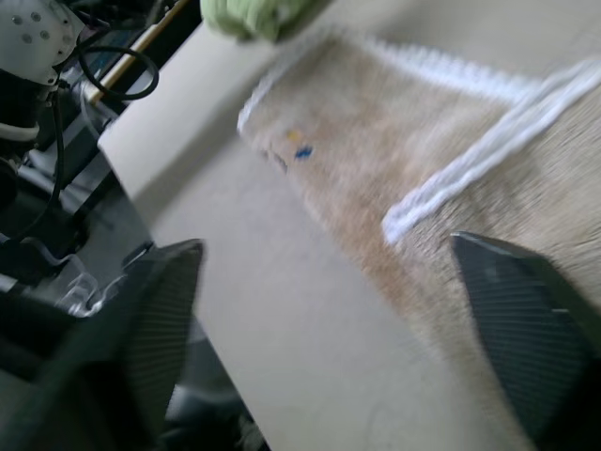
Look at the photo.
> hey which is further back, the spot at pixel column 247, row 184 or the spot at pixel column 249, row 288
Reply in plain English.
Probably the spot at pixel column 247, row 184.
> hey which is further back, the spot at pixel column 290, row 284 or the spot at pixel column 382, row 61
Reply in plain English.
Probably the spot at pixel column 382, row 61.
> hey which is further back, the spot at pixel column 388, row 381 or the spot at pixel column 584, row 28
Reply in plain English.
Probably the spot at pixel column 584, row 28.
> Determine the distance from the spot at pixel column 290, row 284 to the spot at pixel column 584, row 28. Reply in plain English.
They're about 17.9 cm apart.
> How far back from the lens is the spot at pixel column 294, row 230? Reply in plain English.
Around 20.8 cm.
